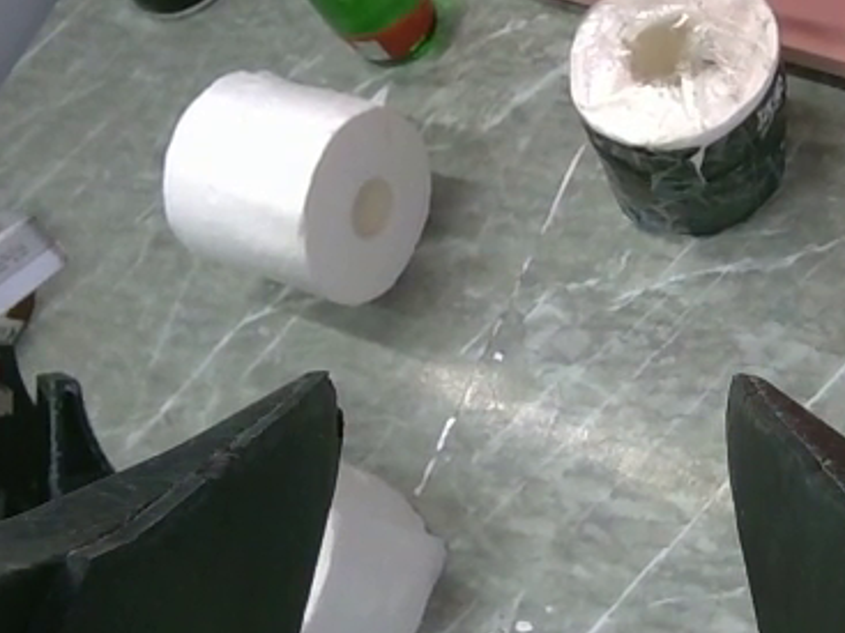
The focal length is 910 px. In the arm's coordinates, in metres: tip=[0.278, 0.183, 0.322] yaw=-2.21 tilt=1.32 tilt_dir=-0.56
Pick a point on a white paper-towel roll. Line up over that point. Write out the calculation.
White paper-towel roll: at (295, 185)
Where the gripper would land: (760, 593)
Gap right in the image ≈ -0.198 m
Gap up in the image ≈ 0.188 m
Image right, in the arm's axes = (cos(yaw), sin(yaw)) = (cos(-2.21), sin(-2.21)) = (-0.597, -0.803)
Image up, in the arm's axes = (-sin(yaw), cos(yaw)) = (0.803, -0.597)
Move = gap right × image right + gap up × image up = -0.198 × (-0.597, -0.803) + 0.188 × (0.803, -0.597) = (0.269, 0.047) m
Goal = tip + move = (0.278, 0.183) + (0.269, 0.047) = (0.547, 0.230) m
Length of the move = √(0.269² + 0.047²) = 0.273 m
Already lined up (within 0.02 m)? 0.273 ≥ 0.02, so no
